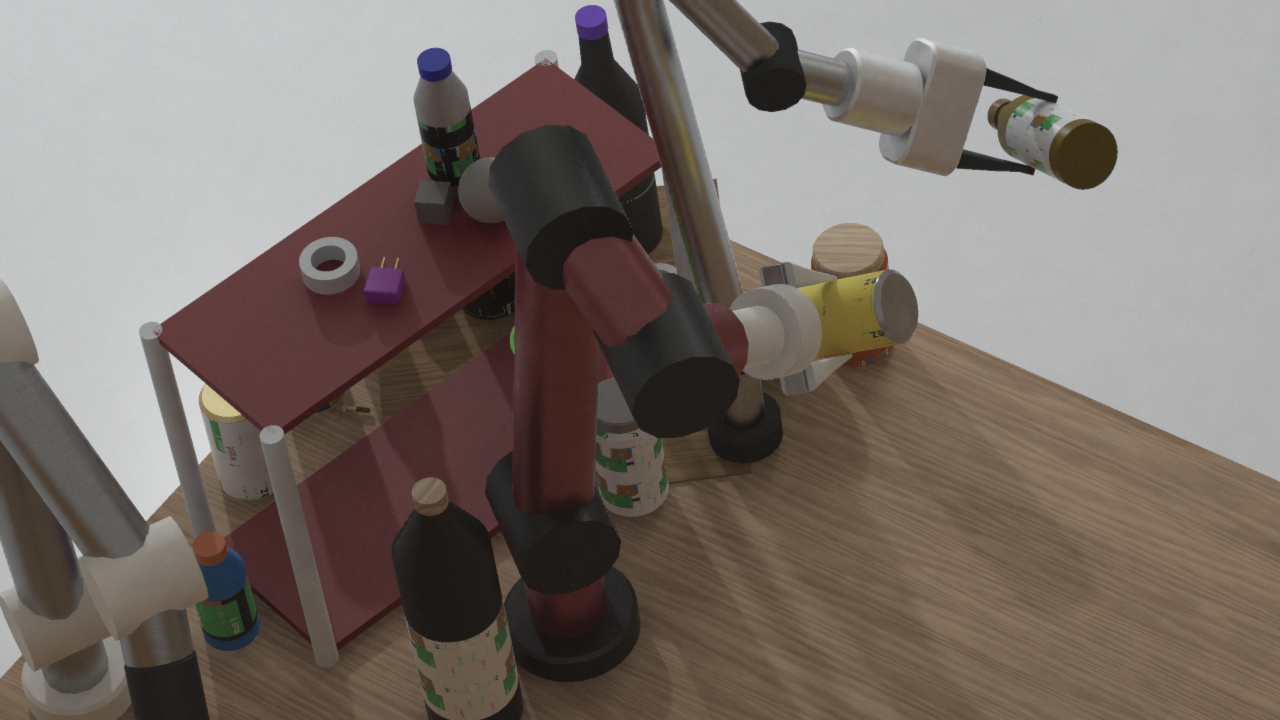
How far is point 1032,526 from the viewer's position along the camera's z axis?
4.461m

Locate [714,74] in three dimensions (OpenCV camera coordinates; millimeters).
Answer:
(93, -357, 6034)

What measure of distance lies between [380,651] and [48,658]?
312 millimetres

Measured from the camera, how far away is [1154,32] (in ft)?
19.694

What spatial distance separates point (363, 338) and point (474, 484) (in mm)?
324

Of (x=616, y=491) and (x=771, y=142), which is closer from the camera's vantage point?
(x=616, y=491)

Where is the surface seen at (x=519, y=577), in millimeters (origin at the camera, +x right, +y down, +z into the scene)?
(-112, 202, 4485)

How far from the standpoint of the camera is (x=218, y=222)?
19.535 feet

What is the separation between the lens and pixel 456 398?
4.623 metres

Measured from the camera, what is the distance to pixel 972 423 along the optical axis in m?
4.551

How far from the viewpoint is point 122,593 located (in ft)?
13.372

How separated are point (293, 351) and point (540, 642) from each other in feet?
1.187

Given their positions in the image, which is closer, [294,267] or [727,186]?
[294,267]

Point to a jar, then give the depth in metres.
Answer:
(627,458), 4.445 metres

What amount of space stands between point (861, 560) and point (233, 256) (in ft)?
5.407

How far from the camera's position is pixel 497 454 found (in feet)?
14.995

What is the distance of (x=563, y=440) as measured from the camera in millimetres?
4189

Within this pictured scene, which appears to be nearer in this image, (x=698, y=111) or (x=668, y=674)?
(x=668, y=674)
